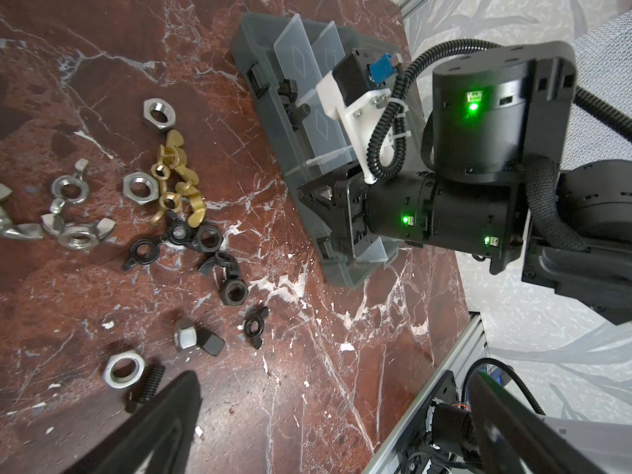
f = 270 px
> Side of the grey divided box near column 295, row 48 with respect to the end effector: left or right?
left
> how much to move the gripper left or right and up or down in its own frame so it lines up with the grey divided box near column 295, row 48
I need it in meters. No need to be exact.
left: 0.04; up: 0.13
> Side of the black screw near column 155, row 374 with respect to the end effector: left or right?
left
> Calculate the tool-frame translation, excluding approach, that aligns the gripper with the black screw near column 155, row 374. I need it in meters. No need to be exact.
left: 0.14; down: 0.10
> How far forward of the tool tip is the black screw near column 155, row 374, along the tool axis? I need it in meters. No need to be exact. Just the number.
0.08
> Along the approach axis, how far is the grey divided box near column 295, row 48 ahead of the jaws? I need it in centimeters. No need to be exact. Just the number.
30
